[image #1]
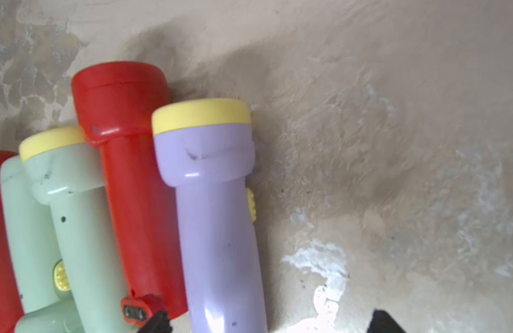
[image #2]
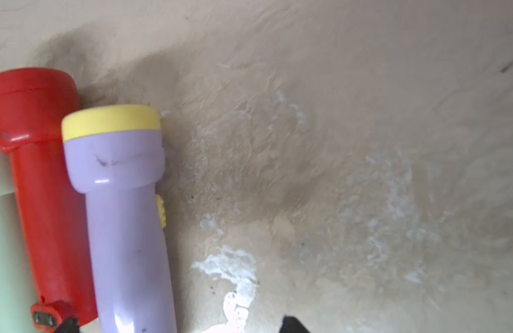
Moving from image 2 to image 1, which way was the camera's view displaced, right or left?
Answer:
left
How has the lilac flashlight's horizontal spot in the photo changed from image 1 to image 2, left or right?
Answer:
left
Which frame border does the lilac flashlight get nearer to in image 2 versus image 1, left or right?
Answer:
left
